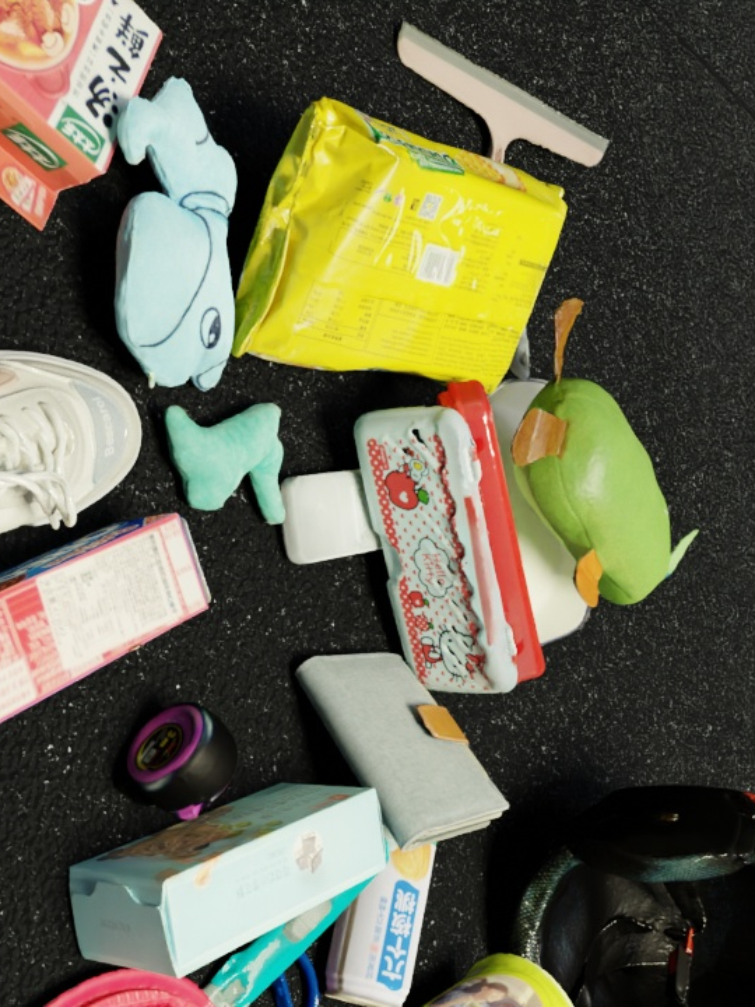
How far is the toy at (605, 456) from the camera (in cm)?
94.0
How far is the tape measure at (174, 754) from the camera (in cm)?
68.6
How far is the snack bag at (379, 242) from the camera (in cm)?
81.6
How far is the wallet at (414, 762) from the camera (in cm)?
80.4
